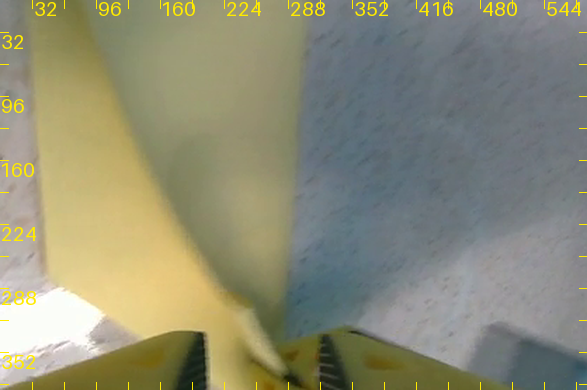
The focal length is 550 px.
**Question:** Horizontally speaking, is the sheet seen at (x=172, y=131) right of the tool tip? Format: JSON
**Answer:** {"value": false}

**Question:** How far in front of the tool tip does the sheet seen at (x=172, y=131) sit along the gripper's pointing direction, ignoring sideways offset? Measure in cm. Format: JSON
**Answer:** {"value_cm": 8.6}

